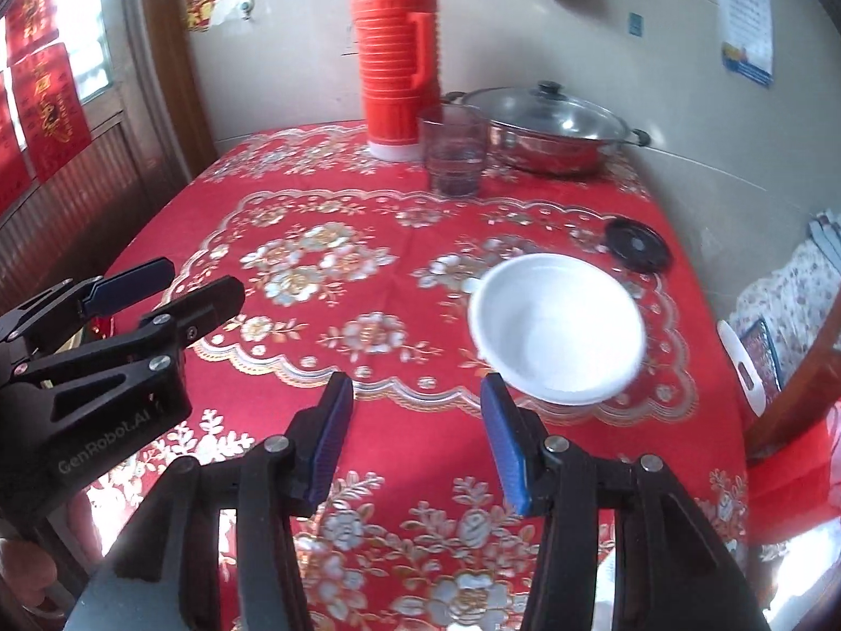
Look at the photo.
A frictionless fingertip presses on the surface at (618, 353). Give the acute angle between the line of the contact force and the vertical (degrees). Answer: 64°
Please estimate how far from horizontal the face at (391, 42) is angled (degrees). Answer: 89°
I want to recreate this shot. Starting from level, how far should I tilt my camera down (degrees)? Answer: 52°
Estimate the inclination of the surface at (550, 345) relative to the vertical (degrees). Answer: 86°
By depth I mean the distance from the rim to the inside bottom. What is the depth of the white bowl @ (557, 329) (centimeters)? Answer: 4.4 cm
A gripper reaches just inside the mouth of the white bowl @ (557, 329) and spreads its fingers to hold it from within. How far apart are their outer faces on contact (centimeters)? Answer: 12.0 cm
